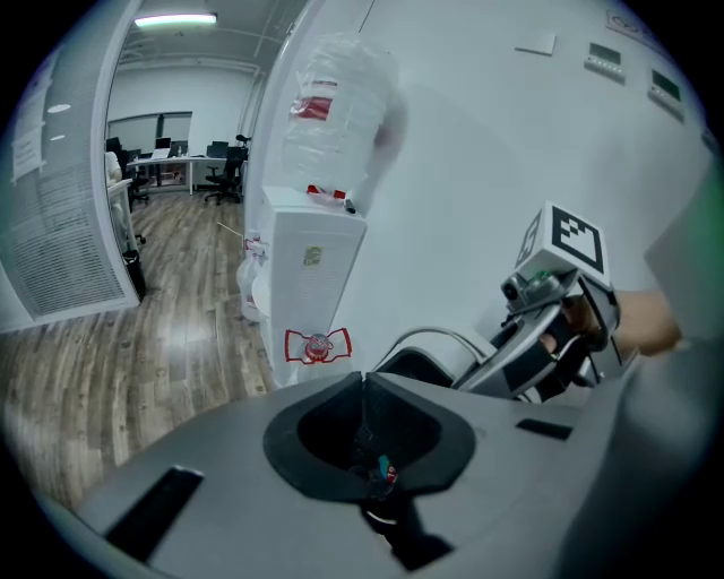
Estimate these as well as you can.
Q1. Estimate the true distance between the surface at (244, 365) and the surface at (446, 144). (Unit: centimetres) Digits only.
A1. 121.5

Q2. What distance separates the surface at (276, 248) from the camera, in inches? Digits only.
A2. 15.8

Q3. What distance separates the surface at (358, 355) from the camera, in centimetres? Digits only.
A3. 66.9

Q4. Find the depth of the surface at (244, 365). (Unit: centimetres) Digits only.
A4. 78.1

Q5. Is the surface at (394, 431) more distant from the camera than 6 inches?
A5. no

